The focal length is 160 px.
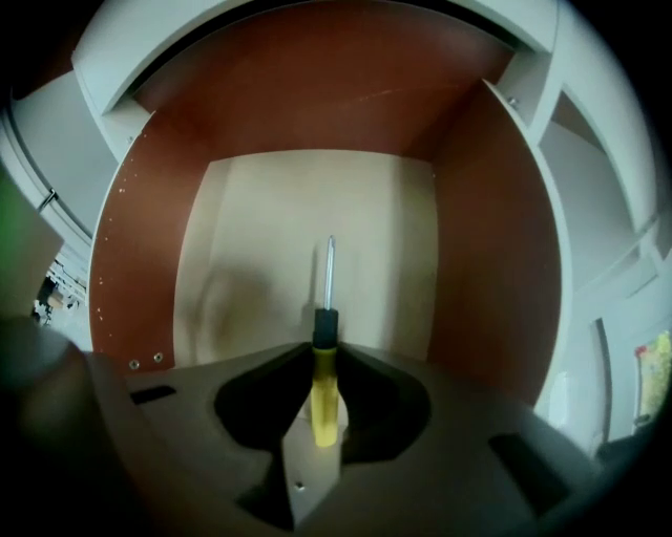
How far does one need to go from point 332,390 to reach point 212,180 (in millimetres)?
251

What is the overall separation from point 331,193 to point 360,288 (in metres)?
0.09

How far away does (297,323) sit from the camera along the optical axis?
5.13 inches

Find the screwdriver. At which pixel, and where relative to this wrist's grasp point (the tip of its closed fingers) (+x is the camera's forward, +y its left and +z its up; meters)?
(326, 394), offset (-0.008, -0.005, -0.041)

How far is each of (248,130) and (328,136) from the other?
3.27 inches

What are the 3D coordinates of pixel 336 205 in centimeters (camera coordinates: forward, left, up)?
(13.8, -0.6, 5.6)

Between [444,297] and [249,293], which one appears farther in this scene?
[249,293]

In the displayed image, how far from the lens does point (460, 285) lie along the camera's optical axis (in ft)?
0.30

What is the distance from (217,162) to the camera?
6.28 inches

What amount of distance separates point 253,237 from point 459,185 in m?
0.18

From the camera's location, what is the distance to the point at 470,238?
8.3cm

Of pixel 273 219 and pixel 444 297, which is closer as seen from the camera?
pixel 444 297

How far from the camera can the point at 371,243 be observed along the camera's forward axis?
5.19 inches

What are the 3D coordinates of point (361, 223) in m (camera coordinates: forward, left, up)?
(0.134, -0.028, 0.038)

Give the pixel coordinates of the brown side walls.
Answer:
[494, 231]

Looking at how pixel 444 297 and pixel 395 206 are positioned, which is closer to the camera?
pixel 444 297

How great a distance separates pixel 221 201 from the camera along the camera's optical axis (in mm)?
150

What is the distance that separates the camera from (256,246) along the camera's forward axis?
0.461 ft

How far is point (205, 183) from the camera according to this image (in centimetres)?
15.7
